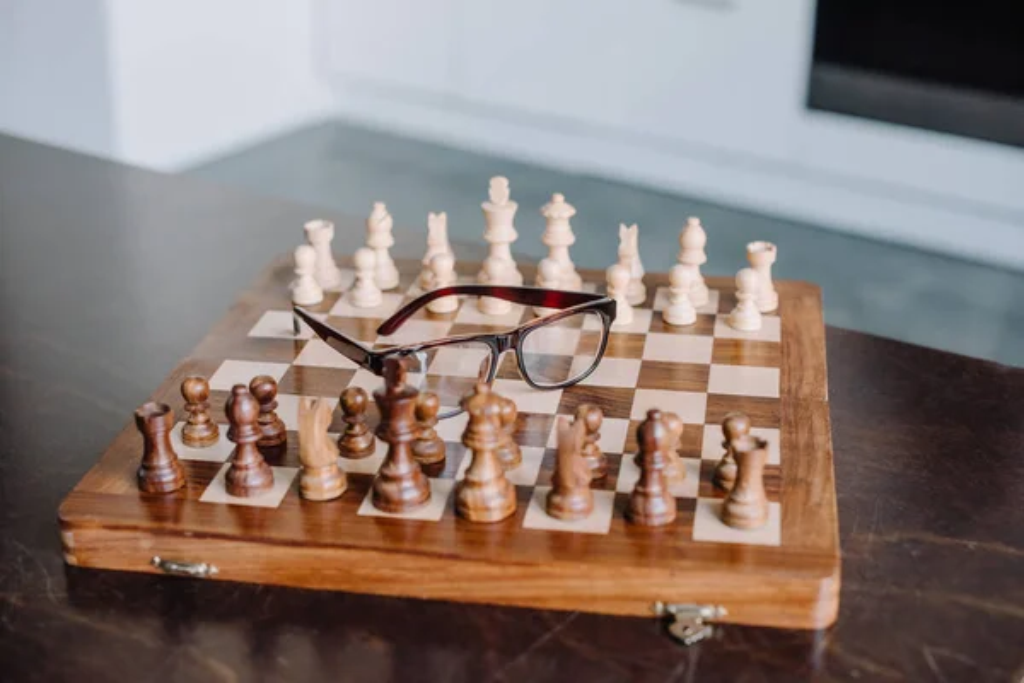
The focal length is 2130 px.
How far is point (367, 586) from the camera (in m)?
0.897
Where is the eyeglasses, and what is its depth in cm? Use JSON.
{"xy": [482, 354], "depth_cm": 108.3}
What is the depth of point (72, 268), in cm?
124.9
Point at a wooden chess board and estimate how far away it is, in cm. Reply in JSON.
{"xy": [524, 540], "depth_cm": 89.5}
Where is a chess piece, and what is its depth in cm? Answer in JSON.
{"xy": [400, 441], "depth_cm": 91.4}
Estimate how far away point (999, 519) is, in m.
0.950
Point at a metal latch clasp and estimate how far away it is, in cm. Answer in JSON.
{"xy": [690, 620], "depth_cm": 87.3}
